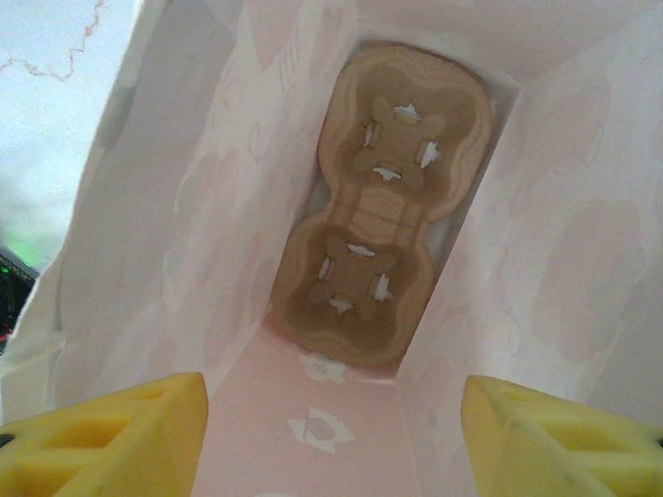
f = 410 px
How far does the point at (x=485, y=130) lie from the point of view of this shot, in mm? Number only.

263

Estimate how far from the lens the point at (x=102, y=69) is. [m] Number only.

0.322

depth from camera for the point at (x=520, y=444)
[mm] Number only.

67

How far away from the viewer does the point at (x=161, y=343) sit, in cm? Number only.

12.6

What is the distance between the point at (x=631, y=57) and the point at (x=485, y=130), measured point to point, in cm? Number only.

11.0

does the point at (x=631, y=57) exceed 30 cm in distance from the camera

No.

